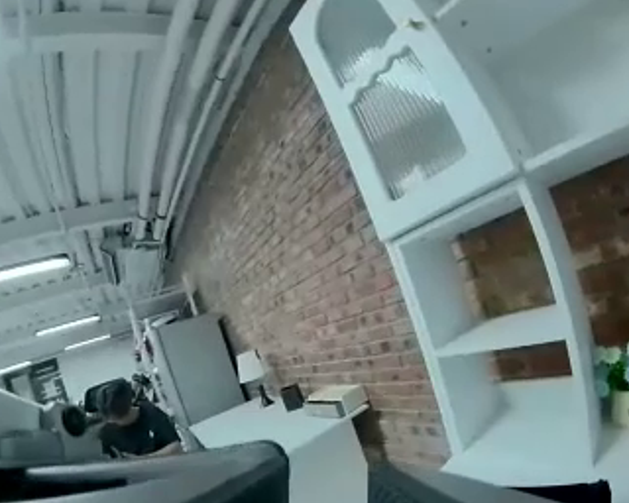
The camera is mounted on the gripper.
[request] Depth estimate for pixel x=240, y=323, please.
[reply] 2.128 m
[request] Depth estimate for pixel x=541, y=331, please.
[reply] 0.396 m
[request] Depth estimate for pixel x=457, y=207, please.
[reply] 0.489 m
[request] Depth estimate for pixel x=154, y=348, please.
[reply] 2.049 m
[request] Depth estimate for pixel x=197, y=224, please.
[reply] 2.593 m
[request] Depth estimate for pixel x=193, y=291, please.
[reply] 3.002 m
